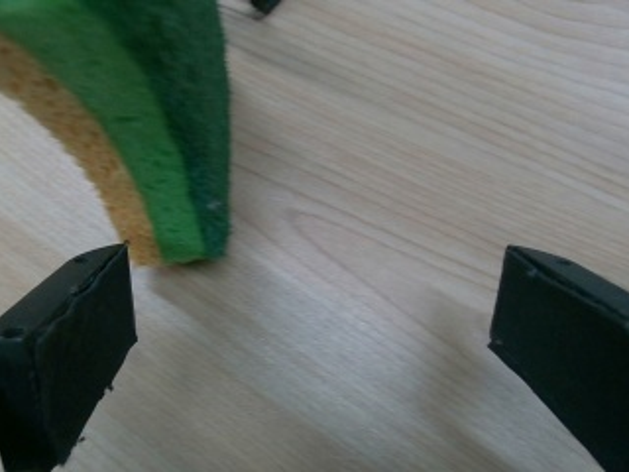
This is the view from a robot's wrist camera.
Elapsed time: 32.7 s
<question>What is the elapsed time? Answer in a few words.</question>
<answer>32.7 s</answer>
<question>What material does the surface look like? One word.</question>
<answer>Wood</answer>
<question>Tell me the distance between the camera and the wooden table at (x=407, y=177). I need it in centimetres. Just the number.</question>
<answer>13.6</answer>
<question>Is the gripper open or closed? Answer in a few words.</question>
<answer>It is open</answer>
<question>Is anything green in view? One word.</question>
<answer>Yes</answer>
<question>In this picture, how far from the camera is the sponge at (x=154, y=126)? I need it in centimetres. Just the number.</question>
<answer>6.2</answer>
